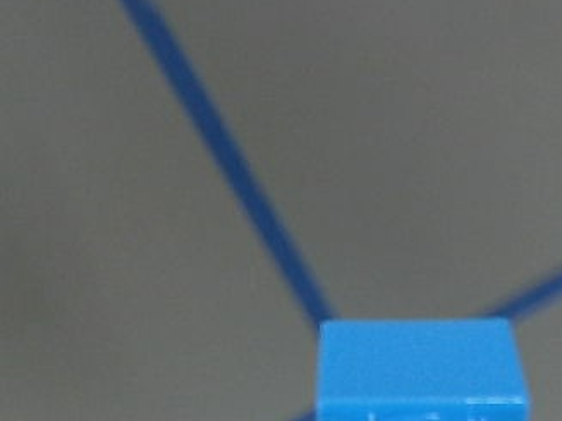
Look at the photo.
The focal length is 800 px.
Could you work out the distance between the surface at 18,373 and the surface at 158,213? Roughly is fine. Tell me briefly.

Around 86 mm.

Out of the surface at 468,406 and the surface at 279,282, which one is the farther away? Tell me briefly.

Farther: the surface at 279,282

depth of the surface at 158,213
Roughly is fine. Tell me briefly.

310 mm from the camera.

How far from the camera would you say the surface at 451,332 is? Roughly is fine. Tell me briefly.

Approximately 138 mm.

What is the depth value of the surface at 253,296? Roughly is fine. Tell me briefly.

That's 322 mm.

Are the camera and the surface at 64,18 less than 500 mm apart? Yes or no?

yes

